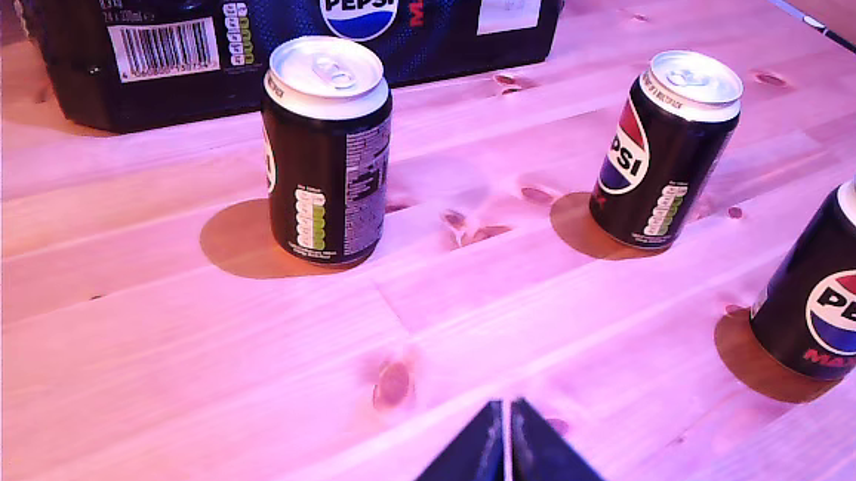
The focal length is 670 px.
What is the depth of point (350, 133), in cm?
32.3
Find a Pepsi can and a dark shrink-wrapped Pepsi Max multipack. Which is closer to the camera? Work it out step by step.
Pepsi can: at (328, 96), depth ~ 31.1 cm
Dark shrink-wrapped Pepsi Max multipack: at (159, 11), depth ~ 40.4 cm
Compare the depths: 31.1 < 40.4
Closer: Pepsi can
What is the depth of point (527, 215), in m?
0.457
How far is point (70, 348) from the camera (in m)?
0.330
